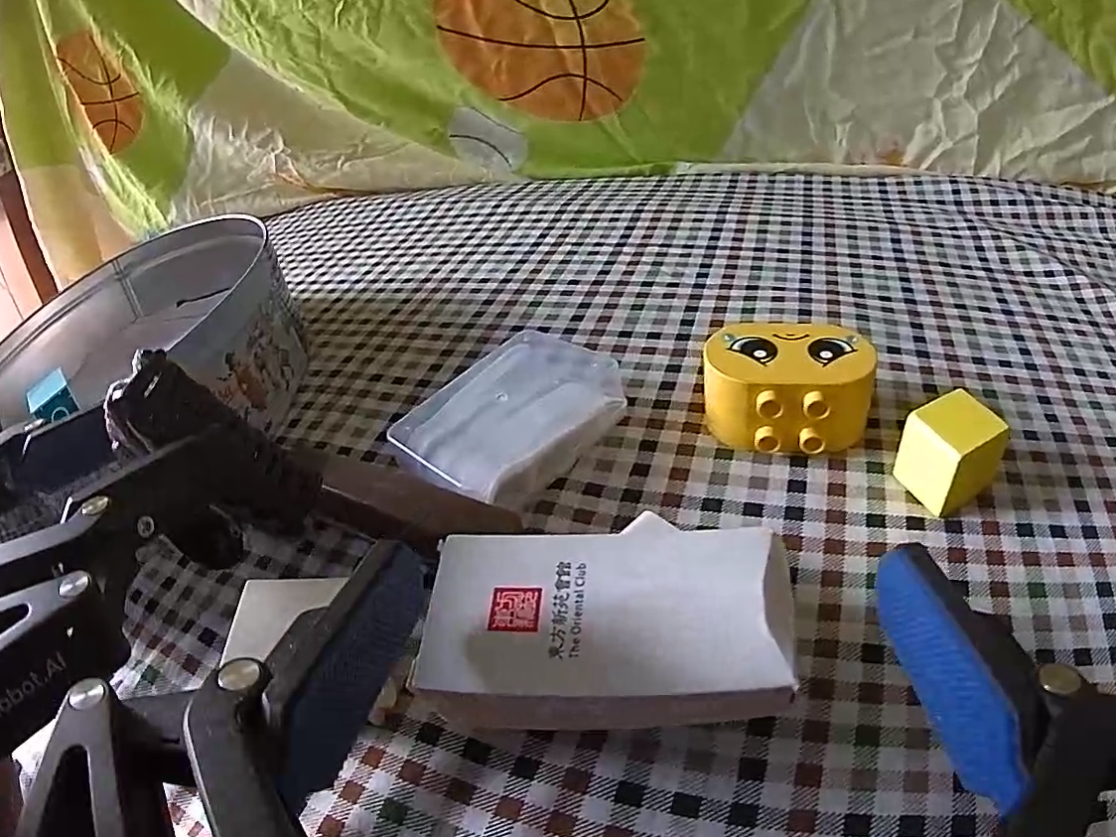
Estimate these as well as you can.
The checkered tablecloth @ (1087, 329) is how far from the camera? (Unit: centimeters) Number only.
26.1
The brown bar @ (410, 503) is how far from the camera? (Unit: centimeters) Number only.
17.6
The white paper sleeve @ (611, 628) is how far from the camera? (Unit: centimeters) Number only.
11.4
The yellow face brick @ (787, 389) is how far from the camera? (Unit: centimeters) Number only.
19.9
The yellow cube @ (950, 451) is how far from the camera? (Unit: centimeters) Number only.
16.9
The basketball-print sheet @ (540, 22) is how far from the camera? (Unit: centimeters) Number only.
38.2
